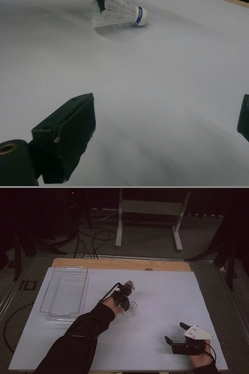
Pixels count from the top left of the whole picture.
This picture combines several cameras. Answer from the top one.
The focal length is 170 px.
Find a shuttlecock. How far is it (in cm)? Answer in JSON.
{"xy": [118, 15], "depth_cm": 24.0}
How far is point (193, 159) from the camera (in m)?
0.13
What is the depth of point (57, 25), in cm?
25.2
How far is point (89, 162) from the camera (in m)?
0.13
